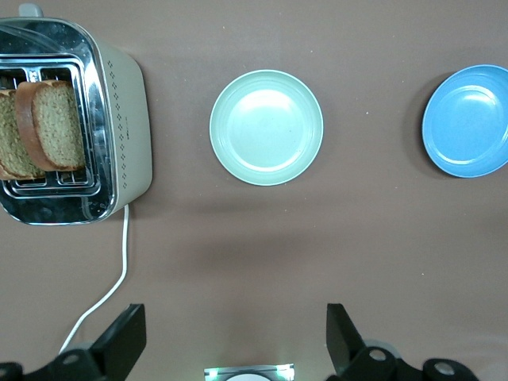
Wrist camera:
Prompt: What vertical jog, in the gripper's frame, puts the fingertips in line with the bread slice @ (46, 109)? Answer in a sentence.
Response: The TCP, moving up or down in the gripper frame to center on the bread slice @ (46, 109), needs to go 14.2 cm up.

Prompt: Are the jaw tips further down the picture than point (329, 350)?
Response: No.

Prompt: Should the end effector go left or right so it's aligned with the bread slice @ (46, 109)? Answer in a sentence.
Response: Horizontally, the bread slice @ (46, 109) is offset from the gripper to the left.

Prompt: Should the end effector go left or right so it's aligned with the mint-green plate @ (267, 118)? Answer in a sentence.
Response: Horizontally, the mint-green plate @ (267, 118) is offset from the gripper to the right.

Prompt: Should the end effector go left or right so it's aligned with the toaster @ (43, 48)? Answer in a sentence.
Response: Horizontally, the toaster @ (43, 48) is offset from the gripper to the left.

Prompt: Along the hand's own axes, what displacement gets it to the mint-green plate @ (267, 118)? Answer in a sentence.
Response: The hand-frame displacement from the fingertips to the mint-green plate @ (267, 118) is 2.9 cm right, 16.2 cm up and 40.4 cm forward.

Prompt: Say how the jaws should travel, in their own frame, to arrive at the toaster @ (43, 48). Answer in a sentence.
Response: The hand-frame displacement from the fingertips to the toaster @ (43, 48) is 23.6 cm left, 21.3 cm up and 20.6 cm forward.

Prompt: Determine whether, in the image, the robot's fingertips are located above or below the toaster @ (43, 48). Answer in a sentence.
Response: In the image, the robot's fingertips are below the toaster @ (43, 48).

